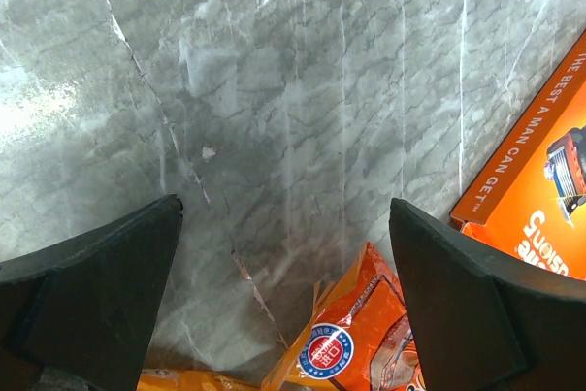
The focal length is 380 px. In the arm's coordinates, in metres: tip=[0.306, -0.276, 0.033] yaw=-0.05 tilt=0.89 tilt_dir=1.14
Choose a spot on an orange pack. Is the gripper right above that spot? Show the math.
Orange pack: at (354, 346)
Going straight down, the gripper lands at: (265, 196)
Error right in the picture ~ 0.032 m
Error up in the picture ~ -0.064 m
Picture right, in the arm's axes = (cos(yaw), sin(yaw)) = (cos(-0.05), sin(-0.05)) = (0.999, -0.050)
Picture up, in the arm's axes = (-sin(yaw), cos(yaw)) = (0.050, 0.999)
Move = error right * picture right + error up * picture up = 0.032 * (0.999, -0.050) + (-0.064) * (0.050, 0.999) = (0.029, -0.066) m
Target = tip + move = (0.306, -0.276) + (0.029, -0.066) = (0.335, -0.342) m
Length of the move = sqrt(0.029**2 + (-0.066)**2) = 0.072 m
Lined up (within 0.02 m)? 0.072 >= 0.02, so no
